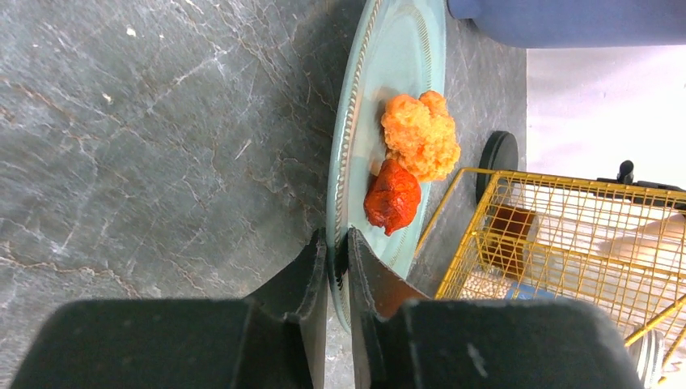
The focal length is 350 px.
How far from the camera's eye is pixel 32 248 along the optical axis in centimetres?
11.8

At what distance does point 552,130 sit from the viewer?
54.8cm

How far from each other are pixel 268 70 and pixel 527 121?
516mm

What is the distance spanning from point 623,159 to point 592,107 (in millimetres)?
95

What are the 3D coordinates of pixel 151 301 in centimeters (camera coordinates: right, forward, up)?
(-1.9, 3.5, -1.1)

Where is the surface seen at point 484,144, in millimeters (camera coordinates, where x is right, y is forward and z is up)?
(178, 432, 62)

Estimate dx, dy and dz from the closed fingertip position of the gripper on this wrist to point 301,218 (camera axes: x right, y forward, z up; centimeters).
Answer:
(-2.3, 6.3, 0.3)

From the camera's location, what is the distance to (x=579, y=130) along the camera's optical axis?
20.64 inches

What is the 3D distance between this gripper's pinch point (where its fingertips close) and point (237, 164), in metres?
0.064

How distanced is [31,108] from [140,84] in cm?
3.5

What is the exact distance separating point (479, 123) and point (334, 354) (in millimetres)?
299

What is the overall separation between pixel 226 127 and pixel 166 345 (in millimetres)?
146

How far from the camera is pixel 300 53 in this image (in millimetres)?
191

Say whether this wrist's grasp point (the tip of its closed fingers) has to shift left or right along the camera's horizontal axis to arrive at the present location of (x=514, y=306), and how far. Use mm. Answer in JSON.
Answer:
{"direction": "right", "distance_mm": 18}

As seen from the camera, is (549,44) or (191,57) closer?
(191,57)

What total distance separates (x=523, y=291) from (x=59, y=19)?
0.362 metres

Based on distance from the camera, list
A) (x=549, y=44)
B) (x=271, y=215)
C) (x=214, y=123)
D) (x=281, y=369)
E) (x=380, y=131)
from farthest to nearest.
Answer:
(x=549, y=44)
(x=380, y=131)
(x=271, y=215)
(x=214, y=123)
(x=281, y=369)

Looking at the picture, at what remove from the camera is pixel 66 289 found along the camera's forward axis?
12.8 cm

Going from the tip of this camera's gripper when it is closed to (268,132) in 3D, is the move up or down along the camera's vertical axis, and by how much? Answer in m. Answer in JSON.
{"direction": "up", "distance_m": 0.050}

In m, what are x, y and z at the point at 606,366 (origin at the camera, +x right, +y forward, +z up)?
(0.024, 0.031, -0.015)

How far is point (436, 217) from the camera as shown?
35.0 centimetres

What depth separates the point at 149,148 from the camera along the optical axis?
0.462ft

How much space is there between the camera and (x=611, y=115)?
488mm

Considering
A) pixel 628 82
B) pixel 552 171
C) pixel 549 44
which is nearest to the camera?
pixel 549 44

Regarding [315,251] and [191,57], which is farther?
[191,57]

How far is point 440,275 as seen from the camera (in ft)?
1.293

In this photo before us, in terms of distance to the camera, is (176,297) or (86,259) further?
(176,297)
